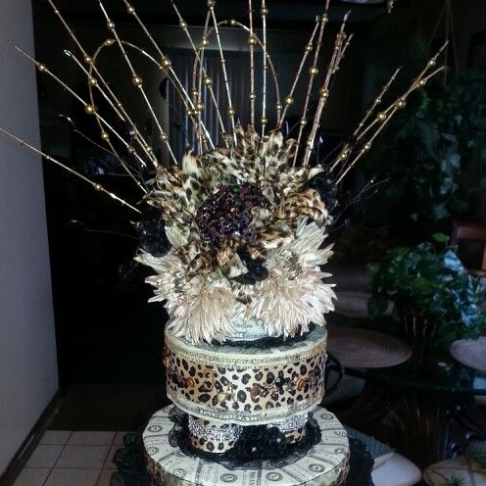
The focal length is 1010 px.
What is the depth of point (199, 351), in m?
1.210
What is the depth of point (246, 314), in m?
1.188
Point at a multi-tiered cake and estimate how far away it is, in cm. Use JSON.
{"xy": [244, 462], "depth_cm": 124.4}
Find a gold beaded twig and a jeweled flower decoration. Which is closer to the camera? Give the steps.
Gold beaded twig: at (100, 80), depth: about 130.7 cm
Jeweled flower decoration: at (242, 240), depth: about 112.6 cm
Compare the depths: 112.6 < 130.7
Answer: jeweled flower decoration
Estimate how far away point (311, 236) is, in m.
1.201
